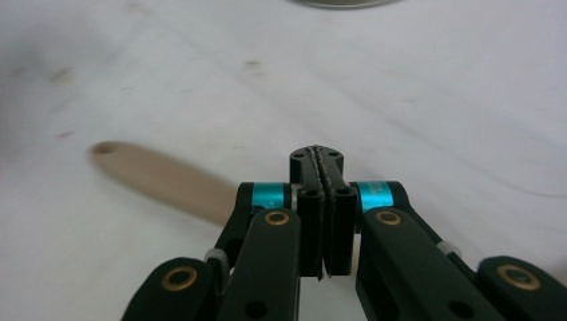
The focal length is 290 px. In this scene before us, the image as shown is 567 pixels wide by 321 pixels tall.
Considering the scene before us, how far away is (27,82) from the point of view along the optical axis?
0.736 feet

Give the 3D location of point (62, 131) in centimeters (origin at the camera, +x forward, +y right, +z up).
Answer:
(19.5, -15.0, 1.9)

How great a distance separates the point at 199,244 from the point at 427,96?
0.127m

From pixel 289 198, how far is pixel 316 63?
3.87 inches

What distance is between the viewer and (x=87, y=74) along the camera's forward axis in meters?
0.207

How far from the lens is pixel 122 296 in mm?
142

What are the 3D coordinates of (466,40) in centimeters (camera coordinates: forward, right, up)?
(13.7, 8.7, 5.7)

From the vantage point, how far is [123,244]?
15.2 centimetres

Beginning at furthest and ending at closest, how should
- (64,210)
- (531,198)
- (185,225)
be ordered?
1. (64,210)
2. (185,225)
3. (531,198)

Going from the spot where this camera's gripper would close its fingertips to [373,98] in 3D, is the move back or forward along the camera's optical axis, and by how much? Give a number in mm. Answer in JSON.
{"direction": "forward", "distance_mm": 28}

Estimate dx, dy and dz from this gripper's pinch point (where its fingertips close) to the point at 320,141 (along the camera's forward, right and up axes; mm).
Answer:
(29, 9, 16)

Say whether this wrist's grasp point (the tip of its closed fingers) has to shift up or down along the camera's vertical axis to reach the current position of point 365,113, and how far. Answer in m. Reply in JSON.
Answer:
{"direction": "up", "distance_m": 0.029}

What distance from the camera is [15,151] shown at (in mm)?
201

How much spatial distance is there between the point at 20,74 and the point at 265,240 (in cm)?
28.0

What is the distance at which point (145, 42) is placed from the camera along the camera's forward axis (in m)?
0.202

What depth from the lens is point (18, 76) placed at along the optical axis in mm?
230

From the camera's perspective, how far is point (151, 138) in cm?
17.1

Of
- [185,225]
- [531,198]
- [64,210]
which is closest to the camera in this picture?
[531,198]

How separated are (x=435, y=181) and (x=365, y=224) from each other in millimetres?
68

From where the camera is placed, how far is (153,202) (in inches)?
6.12

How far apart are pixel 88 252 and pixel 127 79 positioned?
11.0cm

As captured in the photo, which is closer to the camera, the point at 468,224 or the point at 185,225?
the point at 468,224

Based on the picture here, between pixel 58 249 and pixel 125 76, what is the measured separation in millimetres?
113

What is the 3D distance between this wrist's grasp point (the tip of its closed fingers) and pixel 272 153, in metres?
0.038

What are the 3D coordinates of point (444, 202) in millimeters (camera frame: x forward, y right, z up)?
(117, 65, -17)

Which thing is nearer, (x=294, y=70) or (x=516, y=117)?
(x=516, y=117)
